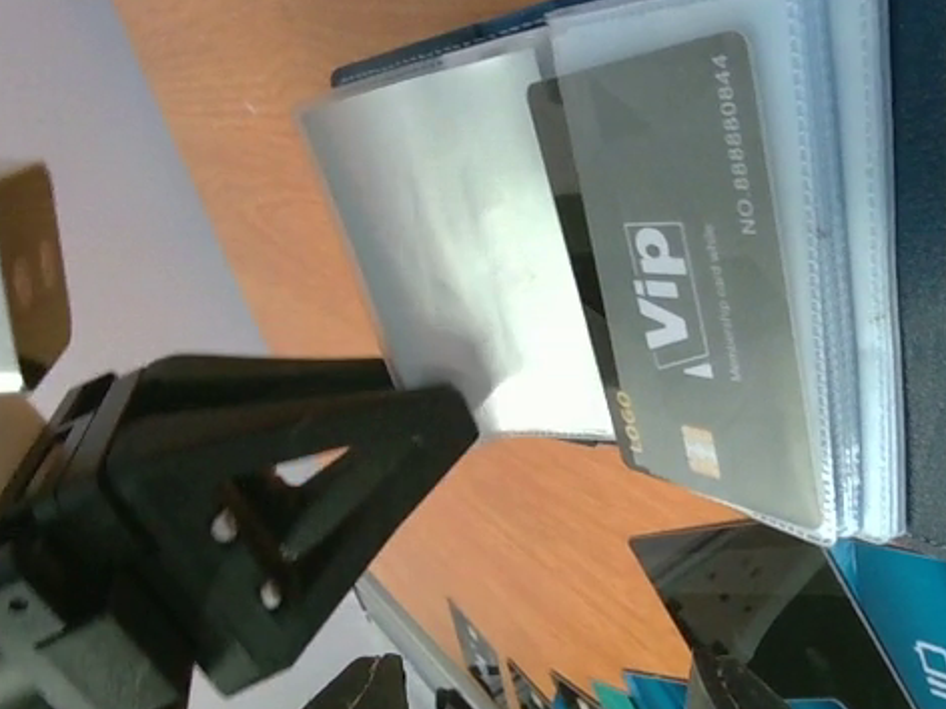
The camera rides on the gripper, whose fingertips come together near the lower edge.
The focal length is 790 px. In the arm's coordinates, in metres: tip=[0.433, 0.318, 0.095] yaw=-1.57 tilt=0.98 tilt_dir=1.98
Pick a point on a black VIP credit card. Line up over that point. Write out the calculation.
Black VIP credit card: pixel (652, 141)
Where the gripper would land: (914, 437)
Offset right in the image ≈ -0.056 m
Offset up in the image ≈ 0.031 m
Image right, in the arm's axes = (cos(yaw), sin(yaw)) = (cos(-1.57), sin(-1.57)) = (0.001, -1.000)
Image up, in the arm's axes = (-sin(yaw), cos(yaw)) = (1.000, 0.001)
Move = offset right * image right + offset up * image up = -0.056 * (0.001, -1.000) + 0.031 * (1.000, 0.001) = (0.031, 0.056) m
New position = tip + move = (0.433, 0.318) + (0.031, 0.056) = (0.464, 0.374) m
Distance to move = sqrt(0.031^2 + 0.056^2) = 0.064 m
Lined up already (within 0.02 m)? 0.064 >= 0.02, so no
